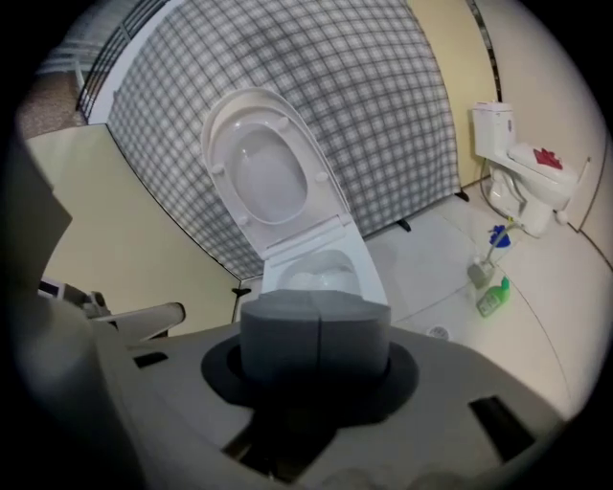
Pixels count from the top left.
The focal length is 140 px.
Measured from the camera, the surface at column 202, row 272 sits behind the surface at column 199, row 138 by 43 cm.
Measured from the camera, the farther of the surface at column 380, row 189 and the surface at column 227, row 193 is the surface at column 380, row 189.
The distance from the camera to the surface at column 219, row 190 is 43 cm.
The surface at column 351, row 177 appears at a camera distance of 69 cm.
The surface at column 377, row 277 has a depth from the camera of 32 cm.
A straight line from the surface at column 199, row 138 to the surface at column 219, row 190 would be 41 cm long.
